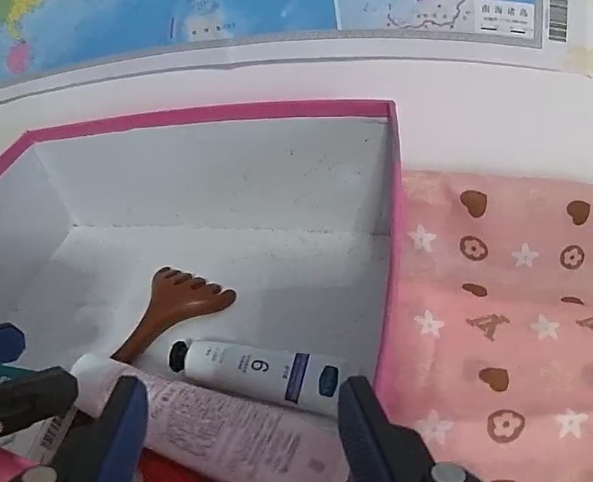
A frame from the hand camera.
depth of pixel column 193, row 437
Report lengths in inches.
7.6 in
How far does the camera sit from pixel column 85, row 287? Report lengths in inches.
13.0 in
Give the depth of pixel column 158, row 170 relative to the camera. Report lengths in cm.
33.4 cm
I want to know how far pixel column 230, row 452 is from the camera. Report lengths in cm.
19.0 cm
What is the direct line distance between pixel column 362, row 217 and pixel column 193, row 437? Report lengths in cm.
19.3 cm
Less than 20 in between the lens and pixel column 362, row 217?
yes
